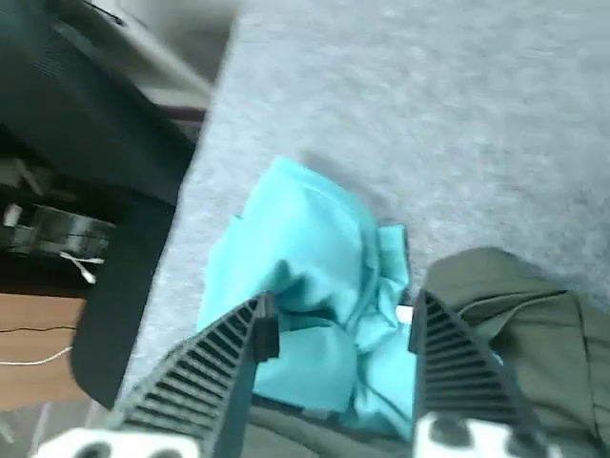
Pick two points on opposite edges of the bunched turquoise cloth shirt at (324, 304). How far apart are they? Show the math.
True size ≈ 12.6 cm
Opposite edges: (288, 404), (362, 201)
Apparent size = √((362 - 288)² + (404 - 201)²) = 216 px
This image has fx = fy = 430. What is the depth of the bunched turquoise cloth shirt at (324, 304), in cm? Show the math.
Distance = focal length × true size / apparent size = 430 × 12.6 / 216 = 25.1 cm
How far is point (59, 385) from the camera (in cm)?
131.7
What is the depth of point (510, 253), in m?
0.250
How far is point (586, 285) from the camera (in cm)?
22.9
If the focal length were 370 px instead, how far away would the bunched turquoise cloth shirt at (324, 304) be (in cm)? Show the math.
Distance = focal length × true size / apparent size = 370 × 12.6 / 216 = 21.6 cm
